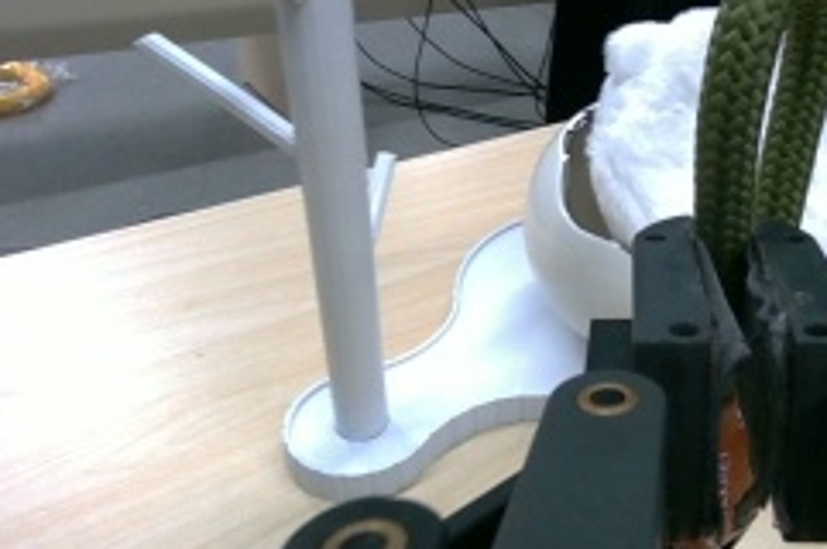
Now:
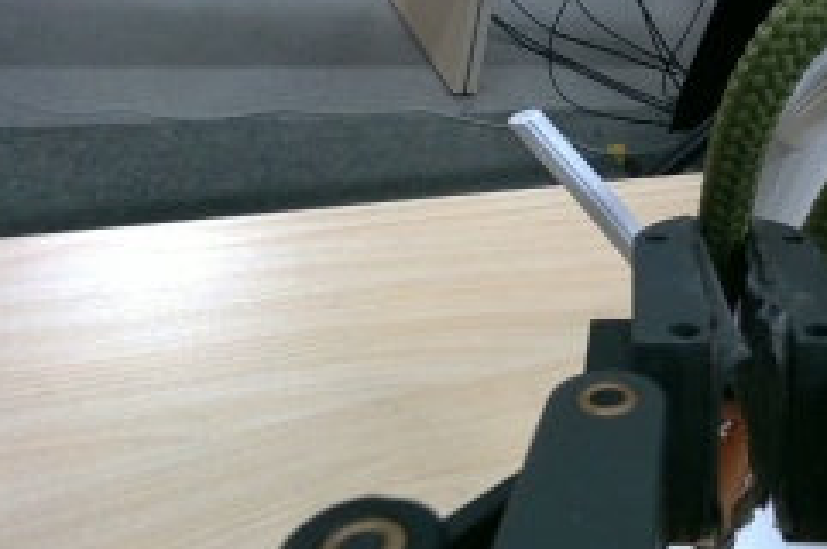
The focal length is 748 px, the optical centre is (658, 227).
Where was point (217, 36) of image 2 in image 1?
[80, 159]
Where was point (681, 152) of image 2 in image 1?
hidden
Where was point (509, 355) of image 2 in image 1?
[306, 298]
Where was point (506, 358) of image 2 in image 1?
[302, 300]
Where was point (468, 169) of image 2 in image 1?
hidden
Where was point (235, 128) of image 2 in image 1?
hidden
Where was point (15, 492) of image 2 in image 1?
out of view
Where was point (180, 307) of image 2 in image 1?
out of view
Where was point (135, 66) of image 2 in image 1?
out of view
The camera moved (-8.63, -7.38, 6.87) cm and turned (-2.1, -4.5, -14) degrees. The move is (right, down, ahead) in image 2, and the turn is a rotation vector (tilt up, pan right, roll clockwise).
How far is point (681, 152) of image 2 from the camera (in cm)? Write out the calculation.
In image 1: hidden, so can't triangulate
Depth ≈ 154.1 cm
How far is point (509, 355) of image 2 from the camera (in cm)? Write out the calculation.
In image 1: (306, 298)
Lens distortion: small
Without the rotation = (306, 298) rotated by (2.1, 4.5, 14) degrees = (372, 192)
Parallax in y = 192 - 355 = -163 px
Pixels from centre = 192 - 227 = -35 px
Depth = (focal length × move down - pixels from centre × move ahead) / parallax = (748 × (-7.38) - (-35) × 6.87) / (-163) = (-5520.24 - (-240.45)) / (-163) = -5279.79 / (-163) = 32.4 cm
